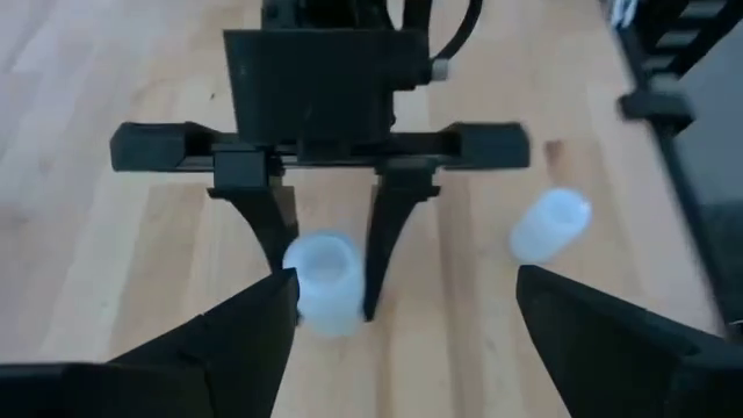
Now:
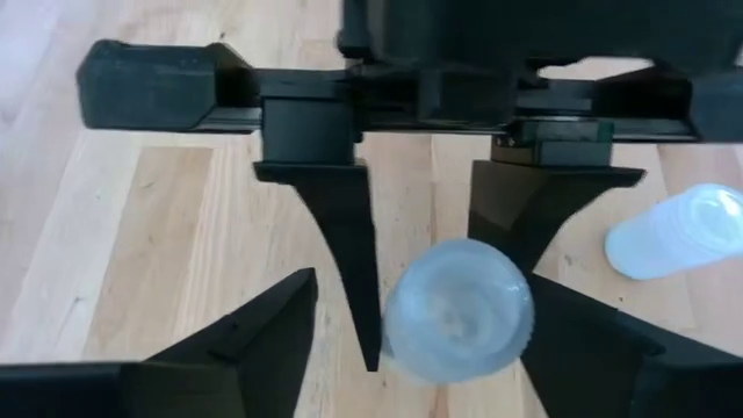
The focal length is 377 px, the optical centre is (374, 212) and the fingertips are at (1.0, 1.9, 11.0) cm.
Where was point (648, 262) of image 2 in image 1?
[533, 249]
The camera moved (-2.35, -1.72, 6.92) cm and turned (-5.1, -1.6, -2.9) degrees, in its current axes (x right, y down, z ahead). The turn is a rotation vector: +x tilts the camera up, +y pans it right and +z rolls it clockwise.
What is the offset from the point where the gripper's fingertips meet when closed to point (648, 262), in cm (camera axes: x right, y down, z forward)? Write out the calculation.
In image 1: (533, 249)
Lens distortion: small
Corrected for the turn = (533, 249) rotated by (5.1, 1.6, 2.9) degrees = (543, 224)
Shift in x = 543 - 648 = -105 px
Pixels from centre = 543 - 374 = 169 px
Depth = (focal length * move right - pixels from centre * move ahead) / shift = (377 * (-2.35) - 169 * 6.92) / (-105) = (-885.95 - 1169.48) / (-105) = -2055.43 / (-105) = 19.6 cm
Right of the camera ~ 14.4 cm
Down from the camera ~ 2.7 cm
From the fingertips = (right, down, depth) - fingertips = (14.4, 2.7, 19.6) - (1.0, 1.9, 11.0) = (13.4, 0.8, 8.6) cm
Between the fingers? no
